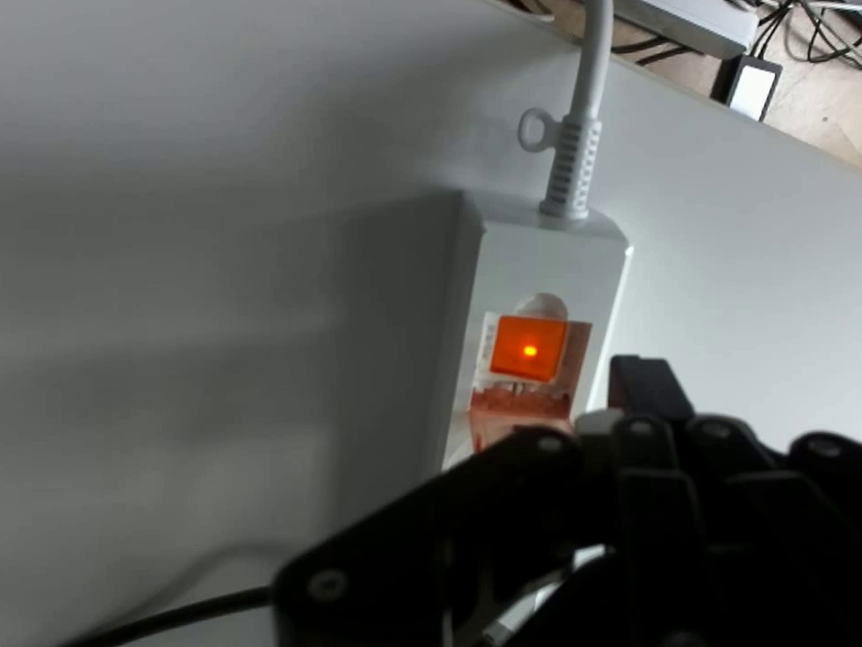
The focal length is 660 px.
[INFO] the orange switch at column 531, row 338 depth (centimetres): 20
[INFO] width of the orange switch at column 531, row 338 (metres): 0.02
